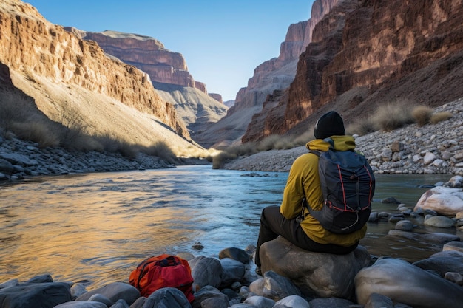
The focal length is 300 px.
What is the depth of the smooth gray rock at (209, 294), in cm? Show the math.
Edge pixels: (194, 296), (227, 296)
Actual span ≈ 24.5 cm
Span in the image = 227 - 194 = 33 px
Distance from the camera = focal length * actual span / span in the image = 300 * 24.5 / 33 = 222.7 cm
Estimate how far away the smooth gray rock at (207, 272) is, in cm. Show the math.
Edge pixels: (203, 256), (203, 287)
Actual span ≈ 26.9 cm
Span in the image = 287 - 256 = 31 px
Distance from the camera = focal length * actual span / span in the image = 300 * 26.9 / 31 = 260.3 cm
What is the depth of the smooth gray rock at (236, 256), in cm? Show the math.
Edge pixels: (219, 252), (250, 258)
Actual span ≈ 35.2 cm
Span in the image = sqrt((250 - 219)^2 + (258 - 252)^2) = 32 px
Distance from the camera = focal length * actual span / span in the image = 300 * 35.2 / 32 = 330.0 cm
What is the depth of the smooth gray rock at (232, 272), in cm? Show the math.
Edge pixels: (226, 257), (226, 286)
Actual span ≈ 26.7 cm
Span in the image = 286 - 257 = 29 px
Distance from the camera = focal length * actual span / span in the image = 300 * 26.7 / 29 = 276.2 cm
